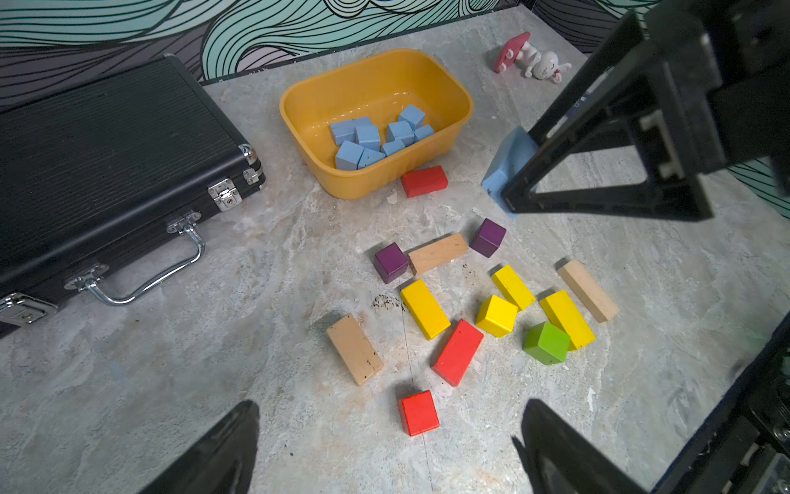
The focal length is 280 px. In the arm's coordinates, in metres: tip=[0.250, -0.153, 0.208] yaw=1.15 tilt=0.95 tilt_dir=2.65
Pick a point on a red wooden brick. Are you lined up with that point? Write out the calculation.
Red wooden brick: at (454, 361)
Where the gripper would land if it went straight down: (370, 406)
Offset right in the image ≈ 0.085 m
Offset up in the image ≈ 0.038 m
Image right, in the arm's axes = (cos(yaw), sin(yaw)) = (cos(1.15), sin(1.15)) = (0.408, 0.913)
Image up, in the arm's axes = (-sin(yaw), cos(yaw)) = (-0.913, 0.408)
Move = offset right * image right + offset up * image up = 0.085 * (0.408, 0.913) + 0.038 * (-0.913, 0.408) = (0.000, 0.093) m
Goal = tip + move = (0.250, -0.153) + (0.000, 0.093) = (0.250, -0.060) m
Distance to move = sqrt(0.000^2 + 0.093^2) = 0.093 m
Lined up (within 0.02 m)? 0.093 >= 0.02, so no
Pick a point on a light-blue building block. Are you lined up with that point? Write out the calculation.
Light-blue building block: at (349, 153)
Where the gripper would land if it went straight down: (370, 406)
Offset right in the image ≈ -0.035 m
Offset up in the image ≈ 0.279 m
Image right, in the arm's axes = (cos(yaw), sin(yaw)) = (cos(1.15), sin(1.15)) = (0.408, 0.913)
Image up, in the arm's axes = (-sin(yaw), cos(yaw)) = (-0.913, 0.408)
Move = offset right * image right + offset up * image up = -0.035 * (0.408, 0.913) + 0.279 * (-0.913, 0.408) = (-0.269, 0.082) m
Goal = tip + move = (0.250, -0.153) + (-0.269, 0.082) = (-0.019, -0.071) m
Distance to move = sqrt((-0.269)^2 + 0.082^2) = 0.281 m
Lined up (within 0.02 m)? 0.281 >= 0.02, so no
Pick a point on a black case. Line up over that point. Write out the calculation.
Black case: at (116, 151)
Where the gripper would land if it went straight down: (370, 406)
Offset right in the image ≈ -0.275 m
Offset up in the image ≈ 0.225 m
Image right, in the arm's axes = (cos(yaw), sin(yaw)) = (cos(1.15), sin(1.15)) = (0.408, 0.913)
Image up, in the arm's axes = (-sin(yaw), cos(yaw)) = (-0.913, 0.408)
Move = offset right * image right + offset up * image up = -0.275 * (0.408, 0.913) + 0.225 * (-0.913, 0.408) = (-0.318, -0.159) m
Goal = tip + move = (0.250, -0.153) + (-0.318, -0.159) = (-0.068, -0.312) m
Distance to move = sqrt((-0.318)^2 + (-0.159)^2) = 0.356 m
Lined up before moving (within 0.02 m)? 0.356 >= 0.02, so no
